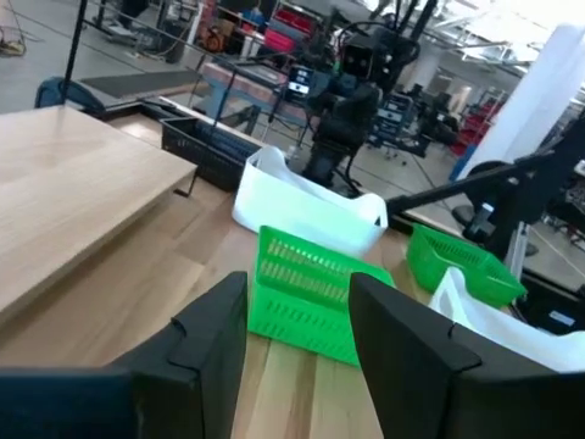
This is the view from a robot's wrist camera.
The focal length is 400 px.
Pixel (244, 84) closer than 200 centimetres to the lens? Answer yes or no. Yes
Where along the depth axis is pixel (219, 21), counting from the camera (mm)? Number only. 2985
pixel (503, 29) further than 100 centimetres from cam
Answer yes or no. Yes
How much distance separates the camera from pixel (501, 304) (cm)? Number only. 60.2
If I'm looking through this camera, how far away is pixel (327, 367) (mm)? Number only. 347
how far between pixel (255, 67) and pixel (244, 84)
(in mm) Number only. 199
